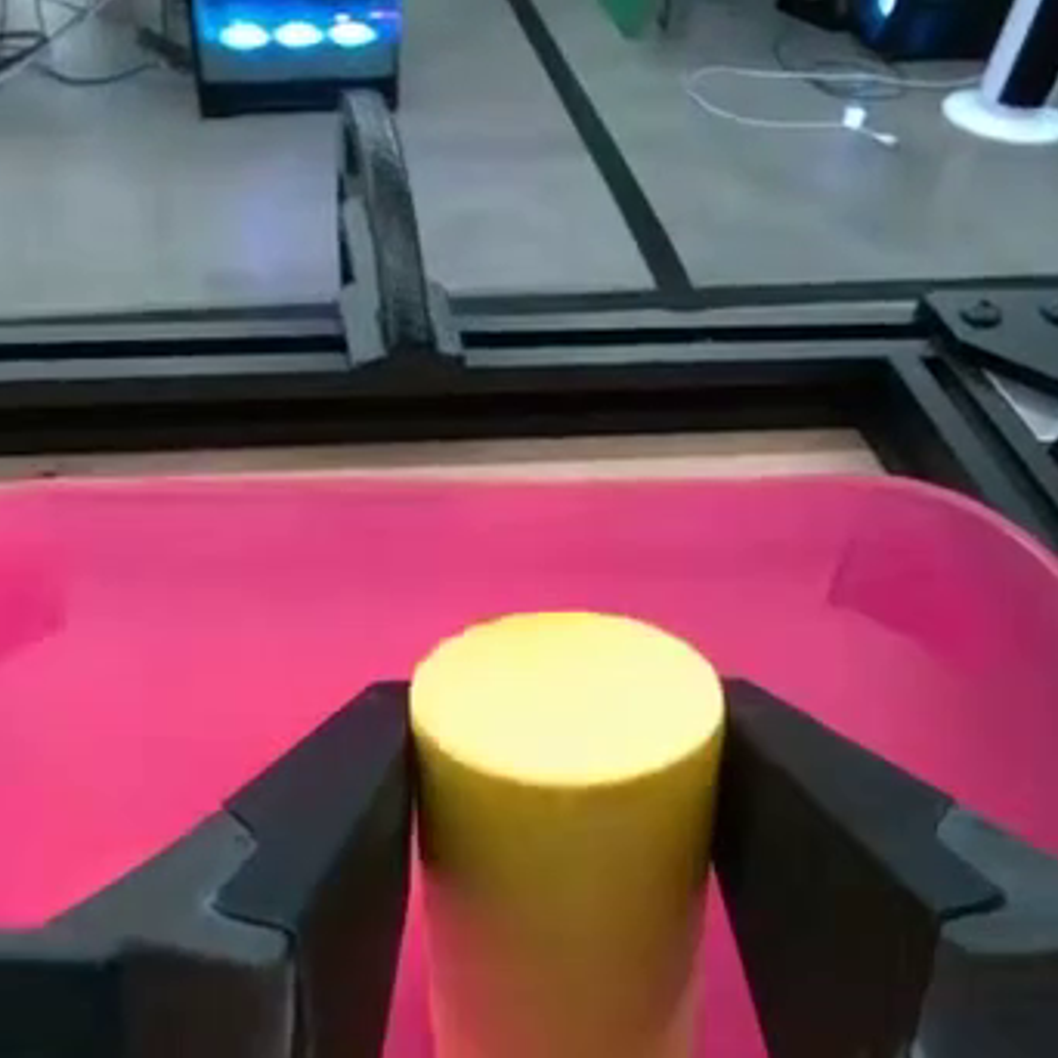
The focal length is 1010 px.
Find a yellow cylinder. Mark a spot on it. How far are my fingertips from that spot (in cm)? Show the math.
Where the fingertips would meet: pixel (552, 725), depth ≈ 10.9 cm
Yellow cylinder: pixel (567, 703), depth ≈ 9.1 cm
Forward = object depth − fingertip depth = 9.1 − 10.9 = -1.8 cm
Right of the fingertips ≈ 0.0 cm
Down from the fingertips ≈ -0.5 cm
Straight-line distance = √(forward² + right² + down²) = √((-1.8)² + 0.0² + (-0.5)²) = 1.9 cm
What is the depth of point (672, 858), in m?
0.089
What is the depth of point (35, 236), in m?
1.890
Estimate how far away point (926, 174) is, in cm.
222.9
